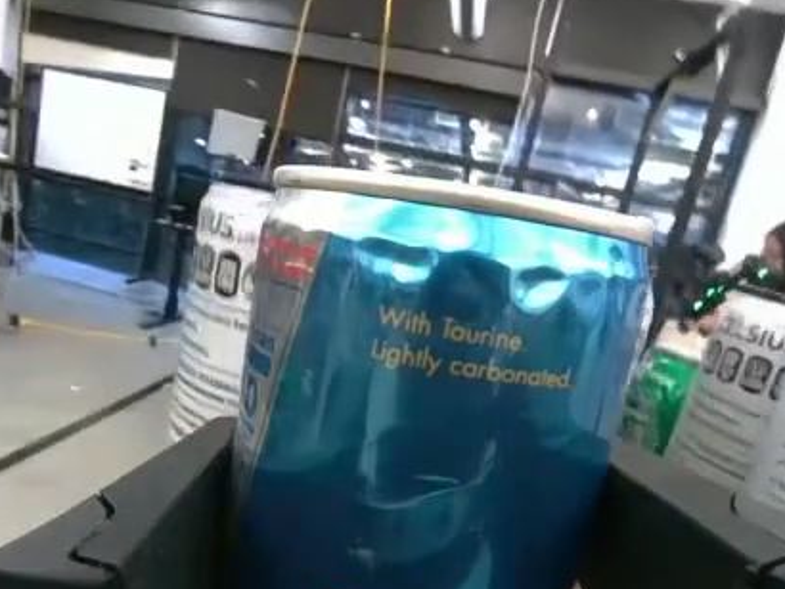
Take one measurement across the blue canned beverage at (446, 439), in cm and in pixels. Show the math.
True size ~ 4.8 cm
Opposite edges: (241, 415), (608, 459)
Apparent size = sqrt((608 - 241)**2 + (459 - 415)**2) = 370 px
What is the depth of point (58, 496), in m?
1.908
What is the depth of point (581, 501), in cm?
7.9
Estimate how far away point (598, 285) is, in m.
0.072
